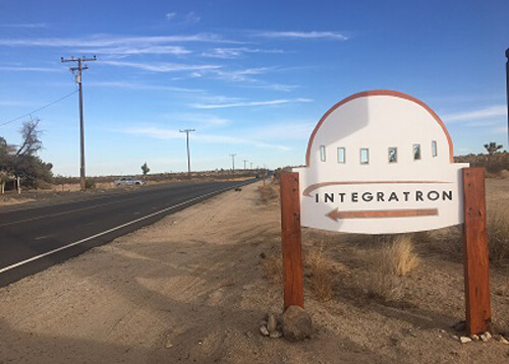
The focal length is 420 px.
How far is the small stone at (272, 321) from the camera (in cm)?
419.5
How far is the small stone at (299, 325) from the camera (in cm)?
403.5
